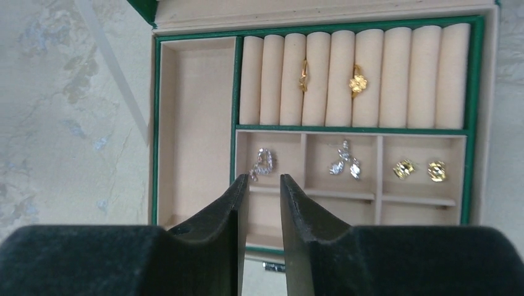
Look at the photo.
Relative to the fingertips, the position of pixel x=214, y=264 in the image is lower.
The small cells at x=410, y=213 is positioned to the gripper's right.
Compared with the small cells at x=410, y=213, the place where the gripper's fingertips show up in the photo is higher.
